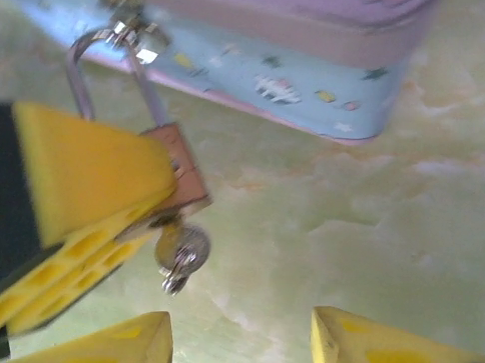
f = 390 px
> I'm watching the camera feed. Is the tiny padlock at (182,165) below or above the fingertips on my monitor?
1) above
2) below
1
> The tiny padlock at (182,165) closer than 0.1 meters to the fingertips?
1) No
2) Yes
2
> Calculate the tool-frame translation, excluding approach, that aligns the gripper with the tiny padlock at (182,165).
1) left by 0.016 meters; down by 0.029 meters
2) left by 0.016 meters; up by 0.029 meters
2
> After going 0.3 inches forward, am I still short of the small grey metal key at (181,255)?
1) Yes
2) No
1
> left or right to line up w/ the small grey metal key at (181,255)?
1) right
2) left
2
